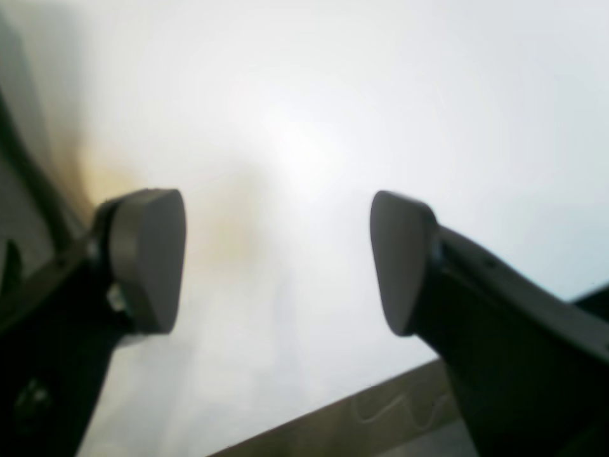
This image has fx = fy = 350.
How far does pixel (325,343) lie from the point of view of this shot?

Around 0.25 m.

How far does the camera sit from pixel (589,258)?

Around 0.29 m.

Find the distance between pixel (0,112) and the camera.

Around 0.15 m.

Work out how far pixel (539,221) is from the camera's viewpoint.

Around 0.27 m.

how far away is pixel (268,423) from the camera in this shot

Around 0.26 m.

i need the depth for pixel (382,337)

Around 0.27 m.

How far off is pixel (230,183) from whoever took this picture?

Around 0.19 m.

